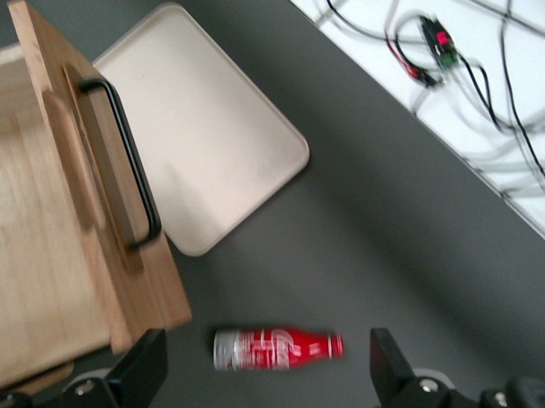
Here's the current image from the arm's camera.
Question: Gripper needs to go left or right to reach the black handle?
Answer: That's left.

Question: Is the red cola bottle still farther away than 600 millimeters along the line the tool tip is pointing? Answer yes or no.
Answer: no

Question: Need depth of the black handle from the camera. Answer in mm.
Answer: Somewhere near 306 millimeters.

